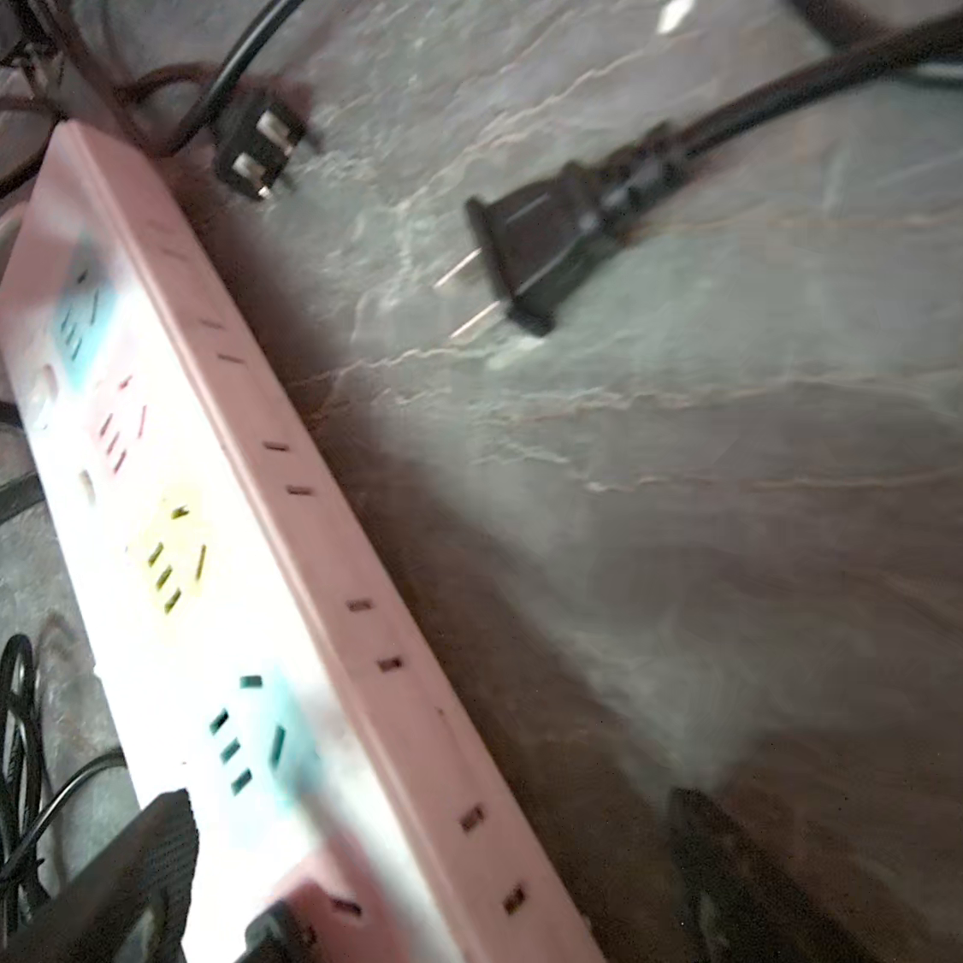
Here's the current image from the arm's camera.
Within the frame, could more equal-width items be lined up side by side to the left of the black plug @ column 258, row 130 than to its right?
no

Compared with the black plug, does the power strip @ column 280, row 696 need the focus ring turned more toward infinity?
no

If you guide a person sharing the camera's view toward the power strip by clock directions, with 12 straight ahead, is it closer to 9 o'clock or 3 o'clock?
9 o'clock

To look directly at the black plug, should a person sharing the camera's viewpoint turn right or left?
left

